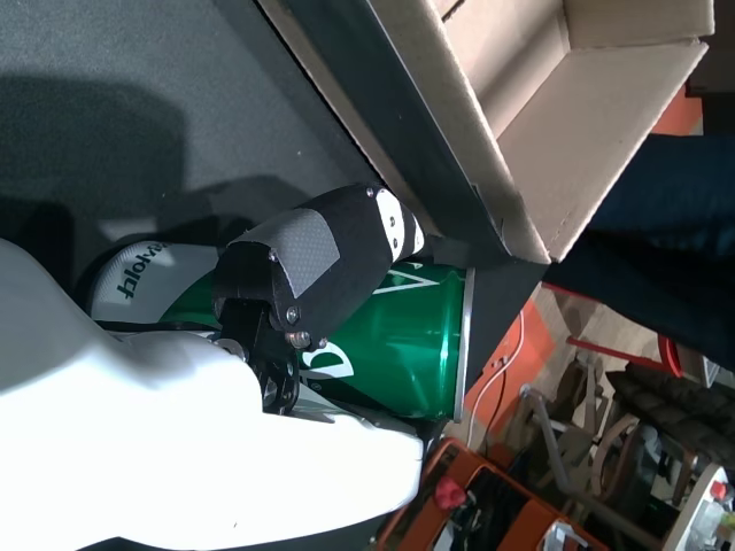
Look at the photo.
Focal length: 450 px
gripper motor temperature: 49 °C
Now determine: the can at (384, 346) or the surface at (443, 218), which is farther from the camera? the surface at (443, 218)
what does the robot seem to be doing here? grasping a green can
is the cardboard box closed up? no, it's open
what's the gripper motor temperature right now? the gripper motor is at 49 °c.
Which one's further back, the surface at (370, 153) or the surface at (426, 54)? the surface at (370, 153)
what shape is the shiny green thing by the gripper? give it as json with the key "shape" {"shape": "cylinder"}
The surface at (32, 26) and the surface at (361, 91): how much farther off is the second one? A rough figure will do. 58 mm
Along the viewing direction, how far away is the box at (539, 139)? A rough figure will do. 298 mm
